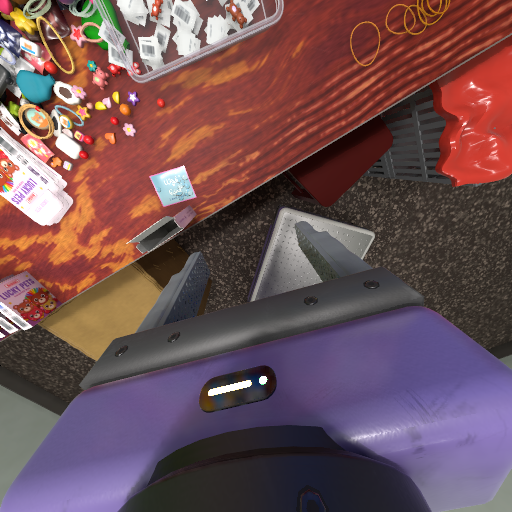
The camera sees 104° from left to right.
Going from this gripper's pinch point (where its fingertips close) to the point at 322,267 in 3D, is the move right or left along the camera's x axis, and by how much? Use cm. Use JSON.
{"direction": "right", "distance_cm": 4.5}

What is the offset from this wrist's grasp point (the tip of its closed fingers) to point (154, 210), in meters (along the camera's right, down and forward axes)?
(-0.174, -0.074, 0.162)

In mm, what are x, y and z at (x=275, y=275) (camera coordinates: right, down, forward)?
(105, 105, 1062)

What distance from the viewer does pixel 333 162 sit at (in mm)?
611

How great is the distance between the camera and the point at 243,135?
30.8 centimetres

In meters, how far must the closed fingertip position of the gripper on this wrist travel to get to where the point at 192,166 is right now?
0.22

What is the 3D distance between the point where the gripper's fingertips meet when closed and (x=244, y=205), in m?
0.94

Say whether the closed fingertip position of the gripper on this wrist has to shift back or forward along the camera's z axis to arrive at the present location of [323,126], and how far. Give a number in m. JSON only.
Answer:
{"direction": "forward", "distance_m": 0.125}

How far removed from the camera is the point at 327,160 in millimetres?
607

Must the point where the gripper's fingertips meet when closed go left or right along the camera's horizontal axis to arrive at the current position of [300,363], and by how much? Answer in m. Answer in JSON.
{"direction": "right", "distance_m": 0.016}

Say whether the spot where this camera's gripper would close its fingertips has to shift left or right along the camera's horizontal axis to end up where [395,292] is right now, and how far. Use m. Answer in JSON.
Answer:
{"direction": "right", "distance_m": 0.048}

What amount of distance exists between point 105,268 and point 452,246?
180.1 cm

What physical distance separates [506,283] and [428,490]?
226.8 cm

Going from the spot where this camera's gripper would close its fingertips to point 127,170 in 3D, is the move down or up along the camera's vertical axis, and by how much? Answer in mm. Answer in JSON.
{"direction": "up", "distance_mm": 131}

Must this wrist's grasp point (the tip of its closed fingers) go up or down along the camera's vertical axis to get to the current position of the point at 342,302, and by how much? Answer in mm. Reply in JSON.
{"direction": "down", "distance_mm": 21}

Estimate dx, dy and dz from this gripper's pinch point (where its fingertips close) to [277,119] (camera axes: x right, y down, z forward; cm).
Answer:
(3.8, -20.2, 11.7)

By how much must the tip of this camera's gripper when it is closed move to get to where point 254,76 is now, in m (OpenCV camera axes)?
(0.003, -0.247, 0.094)

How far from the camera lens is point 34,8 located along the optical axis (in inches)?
8.99

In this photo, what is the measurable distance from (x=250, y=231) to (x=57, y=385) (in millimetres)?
2019

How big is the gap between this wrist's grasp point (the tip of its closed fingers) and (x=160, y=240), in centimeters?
21.2
